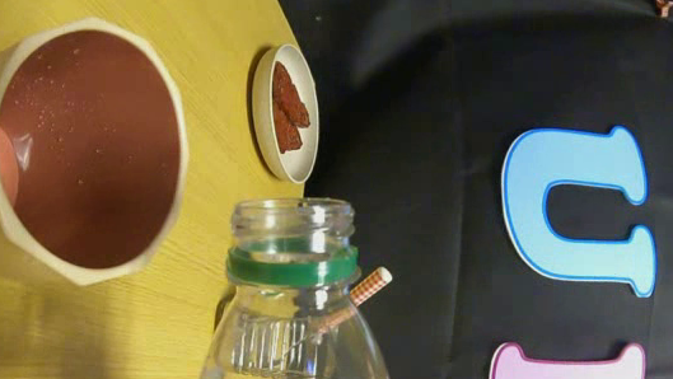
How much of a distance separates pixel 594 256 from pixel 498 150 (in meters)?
0.259

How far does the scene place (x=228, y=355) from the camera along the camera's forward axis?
92 mm

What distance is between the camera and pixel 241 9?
0.537 meters

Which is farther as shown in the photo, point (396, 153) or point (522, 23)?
point (522, 23)

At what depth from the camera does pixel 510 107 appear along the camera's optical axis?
724 millimetres

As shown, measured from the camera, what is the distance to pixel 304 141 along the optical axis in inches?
27.01

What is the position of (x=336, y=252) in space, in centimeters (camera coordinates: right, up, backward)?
(0.0, -1.7, -9.9)

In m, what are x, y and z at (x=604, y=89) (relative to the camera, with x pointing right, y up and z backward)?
(0.546, 0.272, -0.709)

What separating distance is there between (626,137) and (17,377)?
3.028ft

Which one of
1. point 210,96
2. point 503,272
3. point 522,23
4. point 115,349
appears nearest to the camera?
point 115,349

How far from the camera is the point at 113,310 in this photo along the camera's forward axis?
0.255m

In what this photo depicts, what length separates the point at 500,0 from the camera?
818 mm

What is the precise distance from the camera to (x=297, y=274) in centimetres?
9.2

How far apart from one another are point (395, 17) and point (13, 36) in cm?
81.8

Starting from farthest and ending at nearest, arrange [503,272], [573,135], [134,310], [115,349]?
[573,135]
[503,272]
[134,310]
[115,349]

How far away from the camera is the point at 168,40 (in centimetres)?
36.4

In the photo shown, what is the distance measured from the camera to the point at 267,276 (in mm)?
92

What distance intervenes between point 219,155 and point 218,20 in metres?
0.202

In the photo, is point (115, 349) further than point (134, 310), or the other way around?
point (134, 310)

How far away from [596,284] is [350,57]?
26.89 inches

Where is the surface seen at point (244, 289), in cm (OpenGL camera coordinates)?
(-2.2, -2.7, -9.7)

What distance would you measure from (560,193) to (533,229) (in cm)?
9.3

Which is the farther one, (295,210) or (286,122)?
(286,122)
